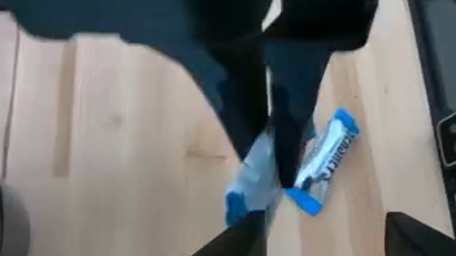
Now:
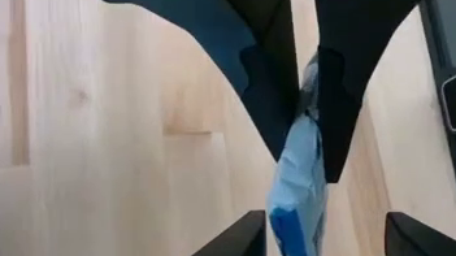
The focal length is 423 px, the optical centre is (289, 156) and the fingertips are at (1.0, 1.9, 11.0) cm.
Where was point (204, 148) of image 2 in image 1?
[218, 169]
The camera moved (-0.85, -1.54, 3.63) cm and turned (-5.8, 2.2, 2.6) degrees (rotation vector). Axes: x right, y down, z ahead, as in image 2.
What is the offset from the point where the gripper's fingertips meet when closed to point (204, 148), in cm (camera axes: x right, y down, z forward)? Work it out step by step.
Same point in image 1: (218, 169)
Lens distortion: small
Corrected for the turn = (218, 169) rotated by (5.8, -2.2, -2.6) degrees = (201, 130)
Disparity in y = 130 − 148 = -18 px
Pixels from centre = 130 − 156 = -26 px
Depth = (focal length × move down − pixels from centre × move ahead) ÷ disparity = (423 × (-1.54) − (-26) × 3.63) ÷ (-18) = (-651.42 − (-94.38)) ÷ (-18) = -557.04 ÷ (-18) = 30.9 cm
Right of the camera = (x − centre x) × depth ÷ focal length = (204 − 289) × 30.9 ÷ 423 = -6.2 cm
Down from the camera = (y − centre y) × depth ÷ focal length = (148 − 156) × 30.9 ÷ 423 = -0.6 cm
Offset = (right, down, depth) − fingertips = (-6.2, -0.6, 30.9) − (1.0, 1.9, 11.0) = (-7.2, -2.5, 19.9) cm
Between the fingers? no
